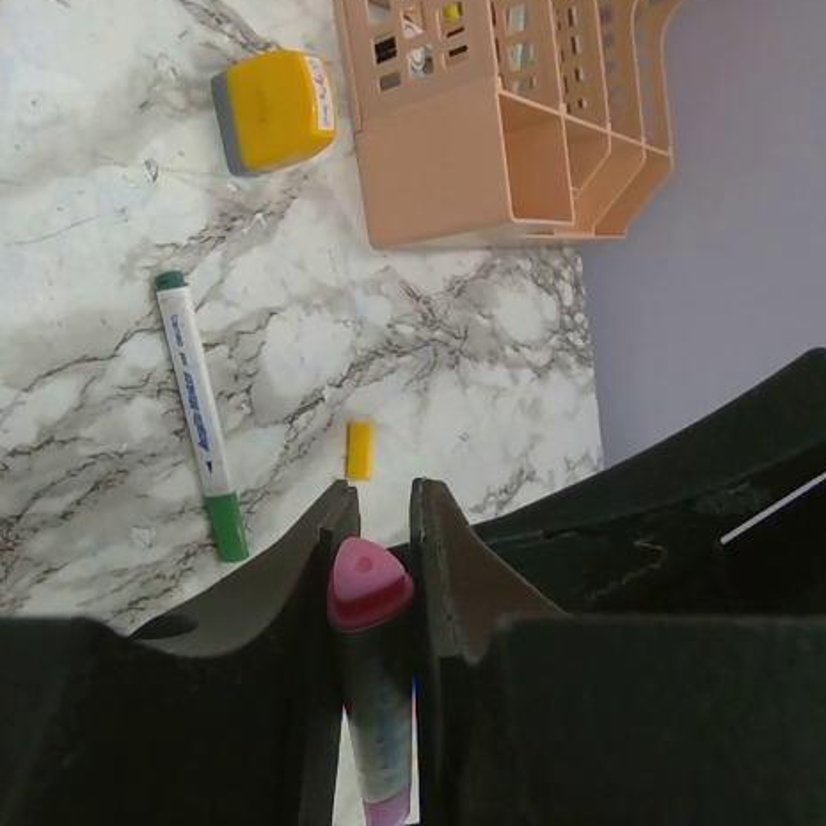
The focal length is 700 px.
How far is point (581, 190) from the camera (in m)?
0.482
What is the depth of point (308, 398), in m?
0.345
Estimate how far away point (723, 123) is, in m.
0.586
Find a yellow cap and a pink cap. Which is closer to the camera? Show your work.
Yellow cap: at (359, 460), depth: about 36.6 cm
Pink cap: at (370, 585), depth: about 11.1 cm
Depths: 11.1 < 36.6
Answer: pink cap
